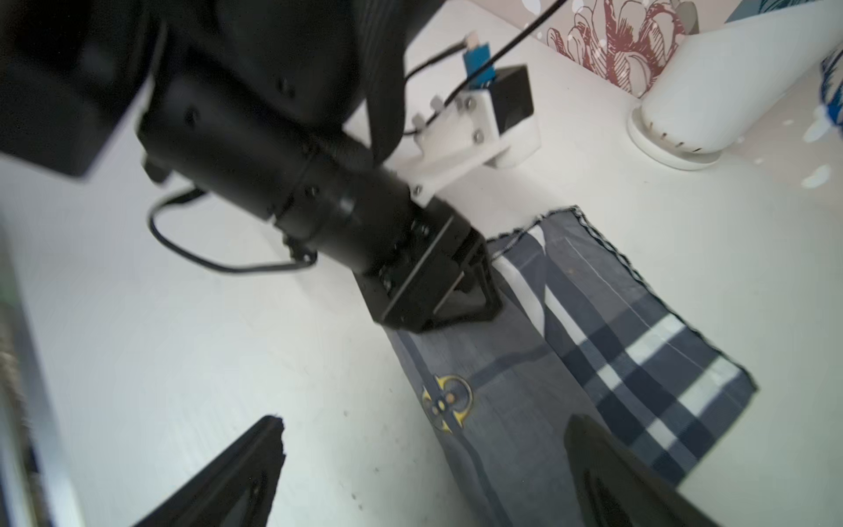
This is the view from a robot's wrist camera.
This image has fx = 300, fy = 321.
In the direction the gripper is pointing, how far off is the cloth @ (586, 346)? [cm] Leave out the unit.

12.6

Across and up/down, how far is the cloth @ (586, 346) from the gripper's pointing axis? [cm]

right 13.6 / down 7.7

